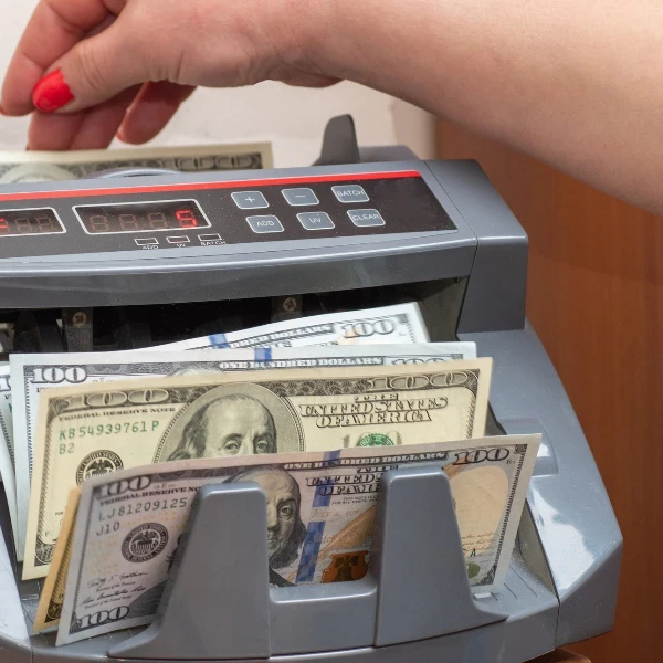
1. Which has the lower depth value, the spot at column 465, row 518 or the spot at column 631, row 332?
The spot at column 465, row 518.
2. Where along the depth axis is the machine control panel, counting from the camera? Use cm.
61.8 cm.
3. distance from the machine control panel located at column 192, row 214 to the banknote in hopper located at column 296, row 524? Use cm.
13.9 cm.
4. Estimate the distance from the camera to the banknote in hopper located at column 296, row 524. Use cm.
54.1 cm.
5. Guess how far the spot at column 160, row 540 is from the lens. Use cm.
51.9 cm.
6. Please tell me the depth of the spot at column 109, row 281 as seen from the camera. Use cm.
57.8 cm.
